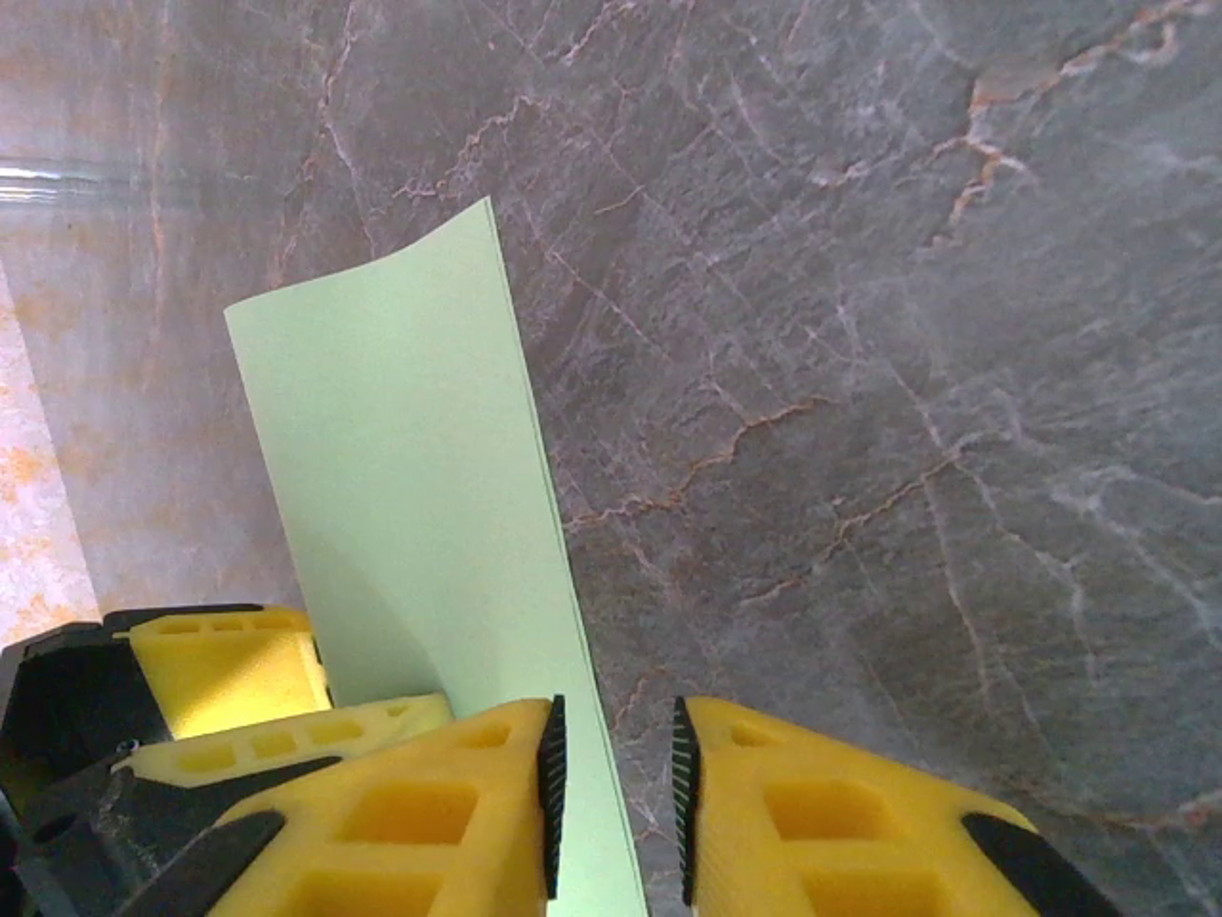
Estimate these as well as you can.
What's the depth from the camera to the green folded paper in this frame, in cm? 16.7 cm
